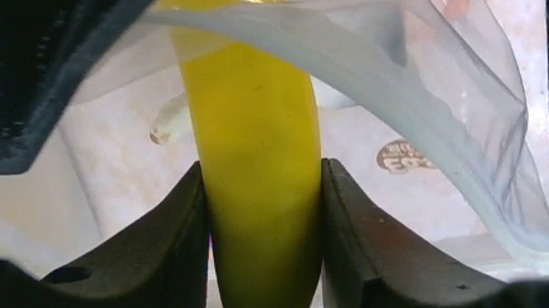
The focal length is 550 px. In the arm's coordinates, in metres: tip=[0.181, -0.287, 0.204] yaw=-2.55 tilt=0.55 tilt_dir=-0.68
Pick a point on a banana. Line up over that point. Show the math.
Banana: pixel (251, 101)
Going straight down, the gripper lands at: (269, 172)
Gap right in the picture: about 0.000 m
Gap up in the picture: about 0.028 m
Picture right, in the arm's axes = (cos(yaw), sin(yaw)) = (cos(-2.55), sin(-2.55)) = (-0.830, -0.558)
Picture up, in the arm's axes = (-sin(yaw), cos(yaw)) = (0.558, -0.830)
Move = gap right * picture right + gap up * picture up = 0.000 * (-0.830, -0.558) + 0.028 * (0.558, -0.830) = (0.016, -0.023) m
Target = tip + move = (0.181, -0.287) + (0.016, -0.023) = (0.197, -0.310) m
Length of the move = sqrt(0.016^2 + (-0.023)^2) = 0.028 m
Lined up before moving (within 0.02 m)? 0.028 >= 0.02, so no
